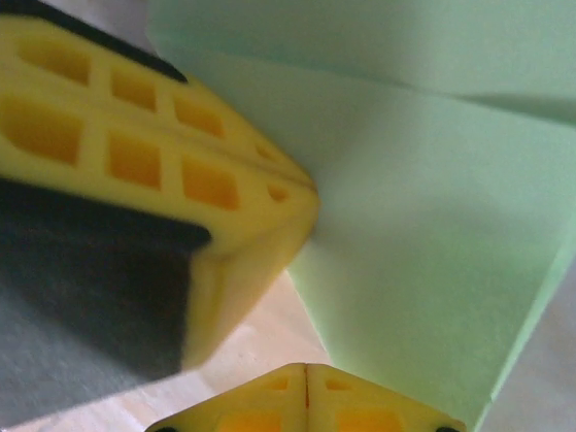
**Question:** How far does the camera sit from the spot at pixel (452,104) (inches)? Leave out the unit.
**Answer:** 2.8

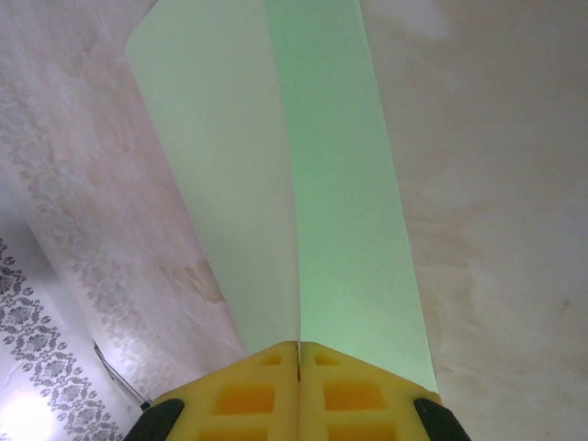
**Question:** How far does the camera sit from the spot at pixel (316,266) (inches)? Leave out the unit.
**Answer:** 4.5

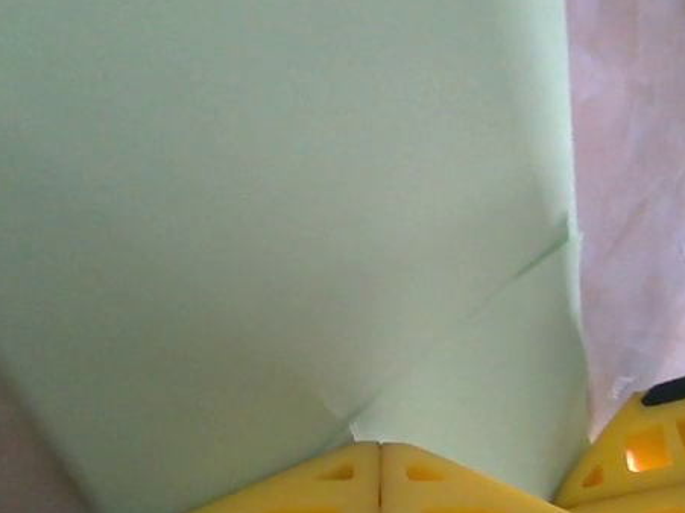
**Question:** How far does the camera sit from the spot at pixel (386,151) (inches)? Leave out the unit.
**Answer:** 3.4

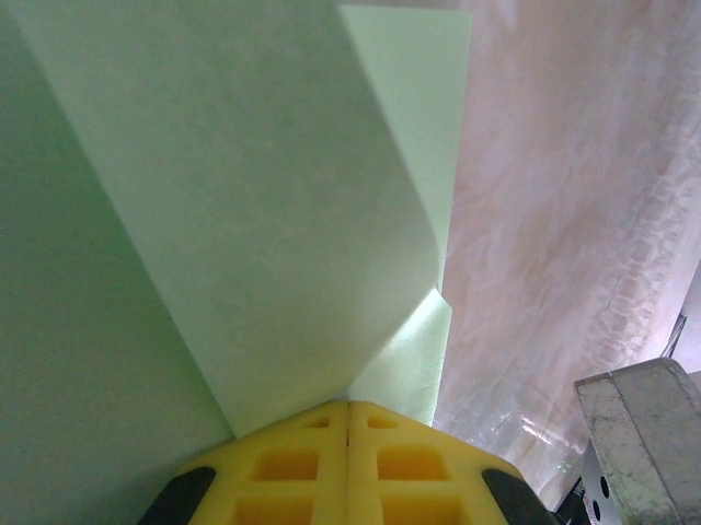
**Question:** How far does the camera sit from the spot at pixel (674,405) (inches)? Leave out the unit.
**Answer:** 3.5

